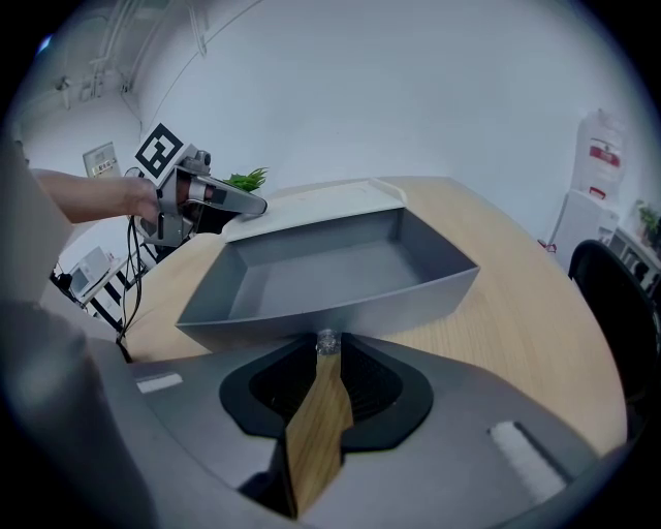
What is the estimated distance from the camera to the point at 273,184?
956 millimetres

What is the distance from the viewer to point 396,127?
566mm

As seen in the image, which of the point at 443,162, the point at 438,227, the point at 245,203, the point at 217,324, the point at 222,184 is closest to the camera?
the point at 217,324

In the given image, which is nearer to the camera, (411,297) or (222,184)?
(411,297)

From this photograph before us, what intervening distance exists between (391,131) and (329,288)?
81.5 cm

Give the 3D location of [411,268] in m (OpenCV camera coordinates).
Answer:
(0.096, 0.009, 0.172)

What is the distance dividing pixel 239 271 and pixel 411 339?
21.6 cm

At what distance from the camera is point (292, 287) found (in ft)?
0.589

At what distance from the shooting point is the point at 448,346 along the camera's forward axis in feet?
0.325

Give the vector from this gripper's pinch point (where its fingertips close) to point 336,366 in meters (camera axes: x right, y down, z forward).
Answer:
(0.011, 0.029, 0.001)

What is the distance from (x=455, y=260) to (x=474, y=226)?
0.713ft

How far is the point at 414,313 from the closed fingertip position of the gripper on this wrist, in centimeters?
7.6

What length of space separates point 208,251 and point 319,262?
308 millimetres

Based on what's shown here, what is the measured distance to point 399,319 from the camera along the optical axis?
112 millimetres

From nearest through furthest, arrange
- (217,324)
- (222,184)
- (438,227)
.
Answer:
1. (217,324)
2. (222,184)
3. (438,227)

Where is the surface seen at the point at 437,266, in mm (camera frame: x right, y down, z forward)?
(106, 6, 137)

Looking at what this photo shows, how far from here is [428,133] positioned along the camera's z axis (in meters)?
0.530

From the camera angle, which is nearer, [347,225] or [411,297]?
[411,297]

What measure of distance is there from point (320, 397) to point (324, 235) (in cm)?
17.3

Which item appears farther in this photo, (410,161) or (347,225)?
(410,161)

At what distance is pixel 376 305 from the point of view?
101 mm

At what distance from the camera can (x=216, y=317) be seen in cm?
14.0

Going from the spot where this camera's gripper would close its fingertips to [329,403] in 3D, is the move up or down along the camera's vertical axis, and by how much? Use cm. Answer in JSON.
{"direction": "down", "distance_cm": 4.7}

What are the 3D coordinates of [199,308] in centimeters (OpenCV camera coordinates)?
(-12.8, 4.7, 12.3)

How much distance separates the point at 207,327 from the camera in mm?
92

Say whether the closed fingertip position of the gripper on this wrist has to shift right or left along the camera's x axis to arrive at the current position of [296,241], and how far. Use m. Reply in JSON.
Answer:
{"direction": "left", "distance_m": 0.037}

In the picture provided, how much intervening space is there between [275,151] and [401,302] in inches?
41.94
